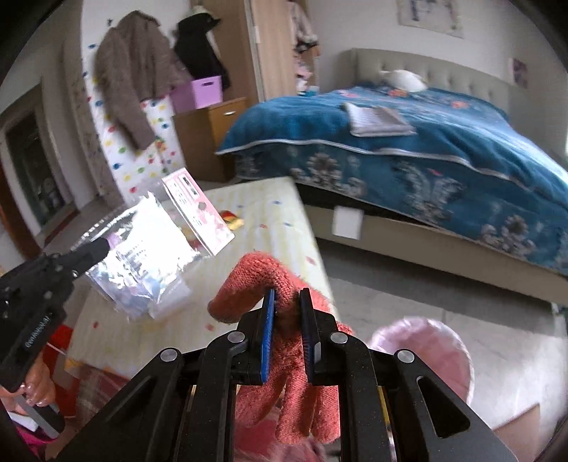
[request] Figure out the depth difference between the surface at x=207, y=142 and the closer surface at x=363, y=265
[reply] 52 centimetres
[request] Please tell me whether the surface at x=355, y=251 or the surface at x=242, y=369 is farther from the camera.
[reply] The surface at x=355, y=251
[request] Can you tell if the surface at x=281, y=247 is more than 30 centimetres away from the camera? (Y/N)
[reply] Y
[request] How far is the surface at x=254, y=383 from where the picture was taken?
[reply] 6 centimetres
[request] Find the depth of the surface at x=233, y=297.
[reply] 13 centimetres
